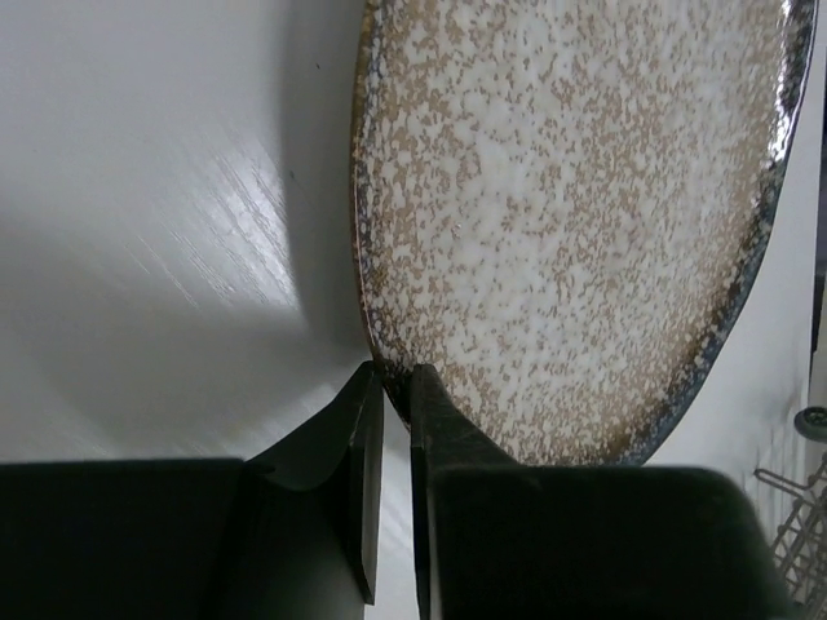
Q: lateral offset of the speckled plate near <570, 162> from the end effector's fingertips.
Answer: Looks like 6.0 cm to the right.
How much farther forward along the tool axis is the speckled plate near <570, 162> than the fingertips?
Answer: About 7.3 cm, forward only.
